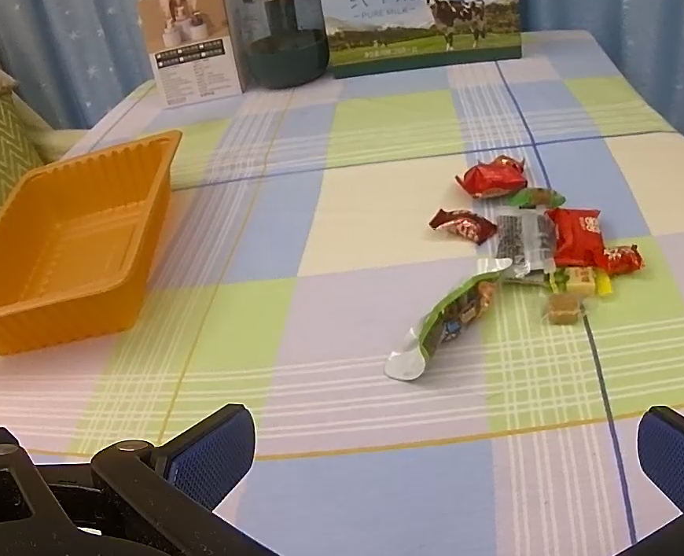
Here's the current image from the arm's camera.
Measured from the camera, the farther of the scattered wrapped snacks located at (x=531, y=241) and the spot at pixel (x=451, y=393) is the scattered wrapped snacks located at (x=531, y=241).
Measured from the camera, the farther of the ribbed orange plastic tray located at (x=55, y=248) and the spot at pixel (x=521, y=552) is the ribbed orange plastic tray located at (x=55, y=248).
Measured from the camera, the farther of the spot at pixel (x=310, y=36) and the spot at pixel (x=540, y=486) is the spot at pixel (x=310, y=36).
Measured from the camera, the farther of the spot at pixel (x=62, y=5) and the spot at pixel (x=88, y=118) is the spot at pixel (x=88, y=118).
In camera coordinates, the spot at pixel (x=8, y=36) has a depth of 140 cm.
